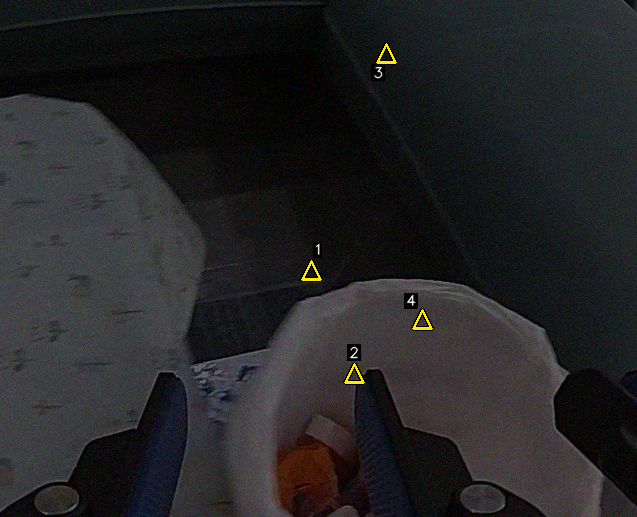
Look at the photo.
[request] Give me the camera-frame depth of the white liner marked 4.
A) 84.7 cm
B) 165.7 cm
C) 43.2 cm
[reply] C
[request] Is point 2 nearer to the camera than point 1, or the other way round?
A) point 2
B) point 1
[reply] A
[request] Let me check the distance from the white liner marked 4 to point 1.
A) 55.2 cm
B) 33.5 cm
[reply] A
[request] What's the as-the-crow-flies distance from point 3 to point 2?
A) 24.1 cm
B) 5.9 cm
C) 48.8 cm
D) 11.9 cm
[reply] C
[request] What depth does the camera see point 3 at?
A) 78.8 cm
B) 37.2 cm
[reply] A
